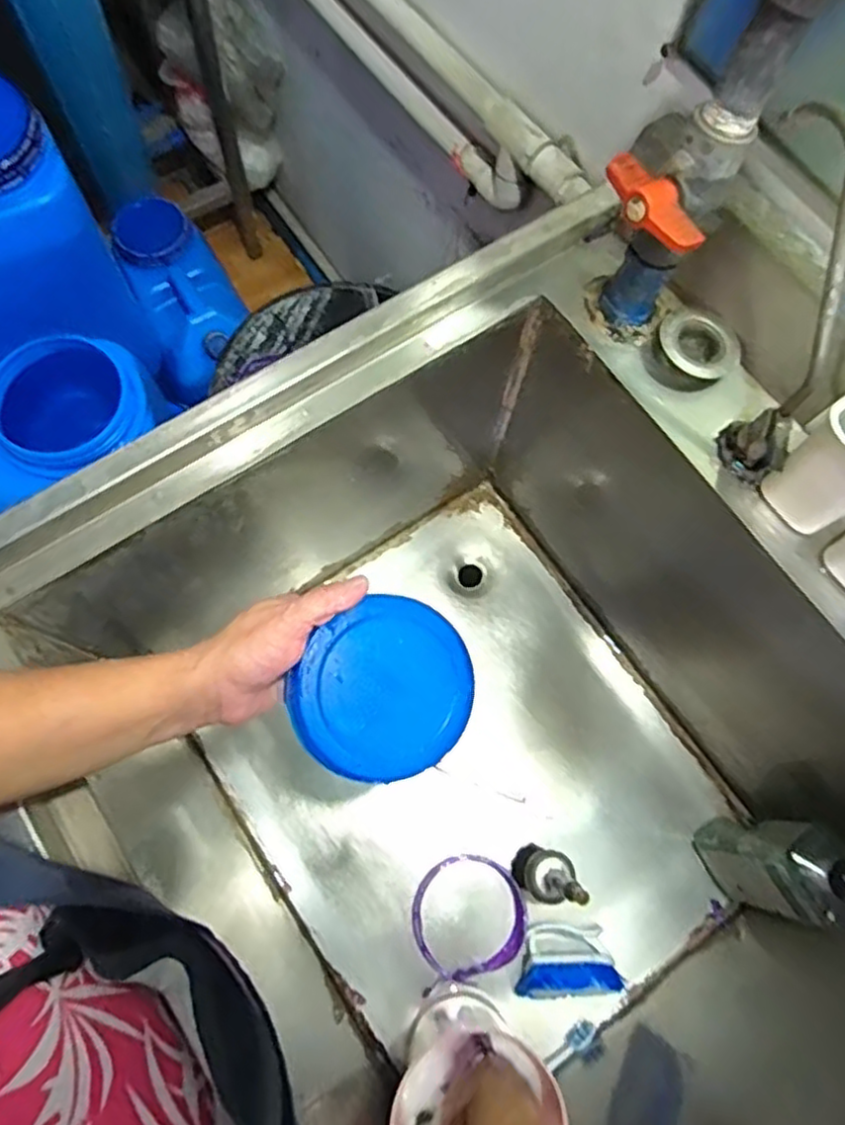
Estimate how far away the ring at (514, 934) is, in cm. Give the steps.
Opposite edges: (465, 854), (465, 982)
Actual size across the view ≈ 14.6 cm
Size in the image = 982 - 854 = 128 px
Focal length ≈ 690 px
Depth = focal length * actual size / size in the image = 690 * 14.6 / 128 = 78.7 cm
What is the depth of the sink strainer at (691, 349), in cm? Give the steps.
Opposite edges: (641, 352), (741, 352)
Actual size across the view ≈ 8.3 cm
Size in the image = 741 - 641 = 100 px
Depth = focal length * actual size / size in the image = 690 * 8.3 / 100 = 57.3 cm
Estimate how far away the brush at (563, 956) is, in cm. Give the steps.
Opposite edges: (514, 985), (625, 985)
Actual size across the view ≈ 12.2 cm
Size in the image = 625 - 514 = 111 px
Depth = focal length * actual size / size in the image = 690 * 12.2 / 111 = 75.8 cm
